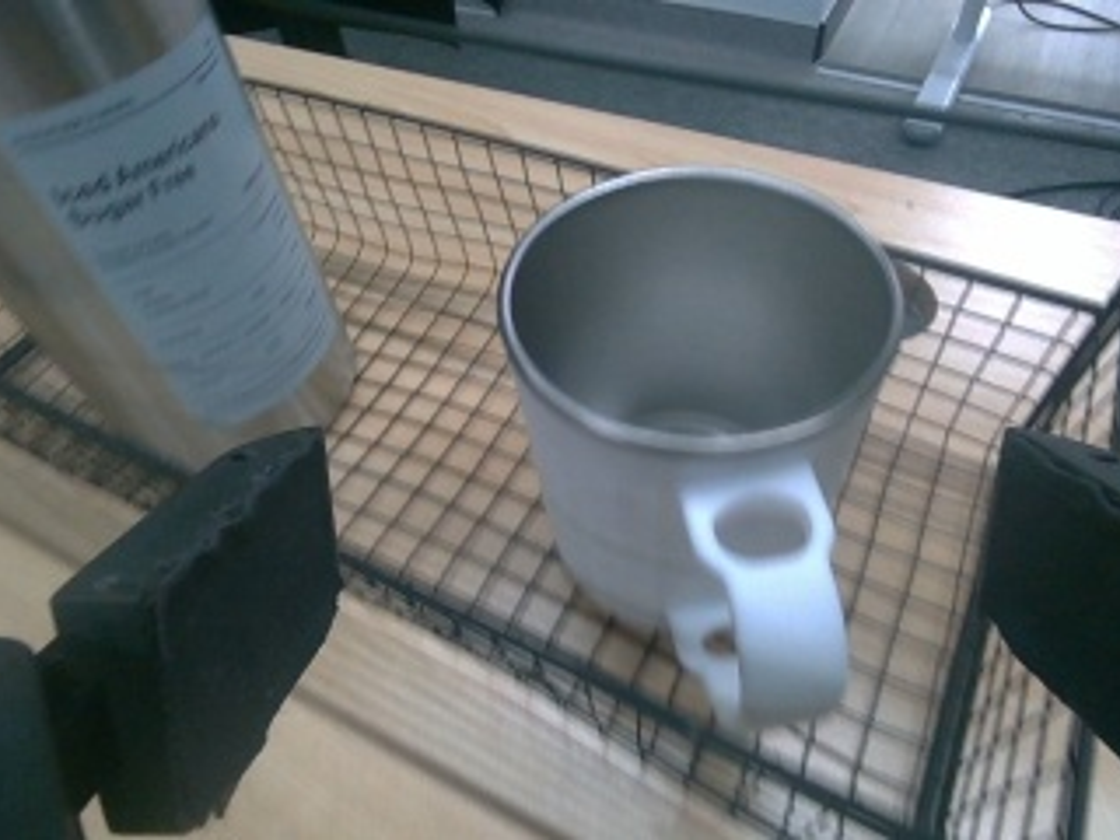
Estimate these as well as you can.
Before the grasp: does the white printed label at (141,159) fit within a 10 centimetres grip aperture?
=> yep
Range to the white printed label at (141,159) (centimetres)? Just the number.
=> 17.9
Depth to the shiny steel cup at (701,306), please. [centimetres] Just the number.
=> 22.4
